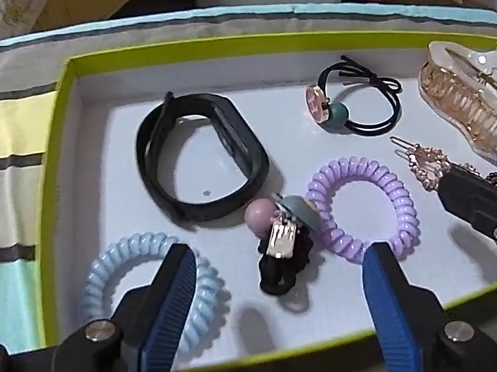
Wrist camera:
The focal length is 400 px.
### in the frame, does the tray at (95, 202) sit left or right of the black wristband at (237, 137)?
left

### Fingers open to 3 centimetres. Is the black wristband too wide for them?
yes

### Please state whether the tray at (95, 202) is down or up from the black wristband in the image frame.
down

